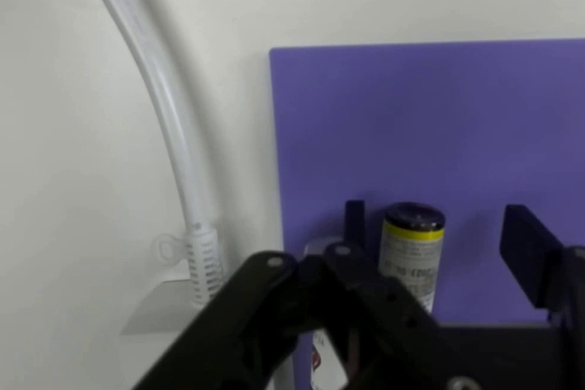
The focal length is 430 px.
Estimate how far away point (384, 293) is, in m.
0.098
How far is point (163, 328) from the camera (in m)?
0.157
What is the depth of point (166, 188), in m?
0.179
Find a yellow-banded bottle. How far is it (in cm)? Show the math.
Position in the image: (412, 259)
Endpoints: (379, 250), (439, 260)
Apparent span = sqrt((439 - 379)^2 + (260 - 250)^2) = 61 px
Physical span ≈ 2.4 cm
Distance from the camera = focal length * physical span / apparent span = 430 * 2.4 / 61 = 16.9 cm
